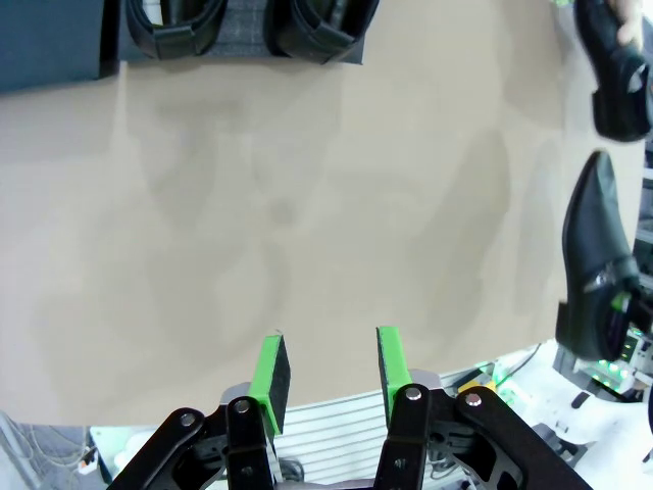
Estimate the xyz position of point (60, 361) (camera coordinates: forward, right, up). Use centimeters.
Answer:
(34.3, -31.4, -13.1)

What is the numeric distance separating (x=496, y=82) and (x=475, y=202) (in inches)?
6.63

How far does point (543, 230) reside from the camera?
51.9 cm

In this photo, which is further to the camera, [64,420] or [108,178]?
[64,420]

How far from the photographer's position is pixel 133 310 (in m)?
0.360

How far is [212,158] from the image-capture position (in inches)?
13.71

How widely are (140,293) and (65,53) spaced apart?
0.823 ft

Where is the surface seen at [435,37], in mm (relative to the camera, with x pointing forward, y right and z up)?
(382, 130, 257)

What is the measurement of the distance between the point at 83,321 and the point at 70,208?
4.91 inches

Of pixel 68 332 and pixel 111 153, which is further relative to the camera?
pixel 68 332

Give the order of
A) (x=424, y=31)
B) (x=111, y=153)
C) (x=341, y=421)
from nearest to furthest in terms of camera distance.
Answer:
(x=111, y=153) → (x=424, y=31) → (x=341, y=421)

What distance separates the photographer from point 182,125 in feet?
1.081

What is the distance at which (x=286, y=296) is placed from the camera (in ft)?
1.352

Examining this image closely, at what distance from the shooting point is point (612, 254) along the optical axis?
357mm

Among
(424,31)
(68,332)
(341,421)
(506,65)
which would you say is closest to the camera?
(68,332)

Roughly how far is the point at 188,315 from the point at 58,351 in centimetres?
17.2

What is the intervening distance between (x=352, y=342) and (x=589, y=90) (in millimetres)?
580

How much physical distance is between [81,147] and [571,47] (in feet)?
2.329

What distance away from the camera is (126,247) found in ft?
1.122

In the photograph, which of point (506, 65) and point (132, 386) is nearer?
point (132, 386)

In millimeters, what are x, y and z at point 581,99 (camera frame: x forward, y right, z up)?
(483, 428, 255)

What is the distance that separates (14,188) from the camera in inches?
11.15

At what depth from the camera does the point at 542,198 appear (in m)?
0.502
